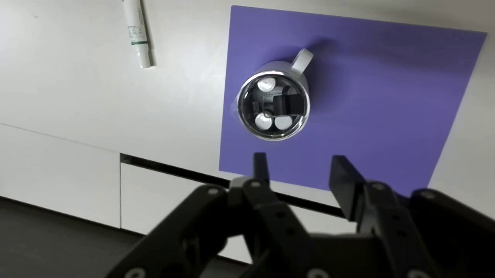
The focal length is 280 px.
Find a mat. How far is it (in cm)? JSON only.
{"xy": [378, 116], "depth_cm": 41.2}
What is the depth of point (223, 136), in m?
0.465
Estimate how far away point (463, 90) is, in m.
0.379
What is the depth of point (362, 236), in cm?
9.8
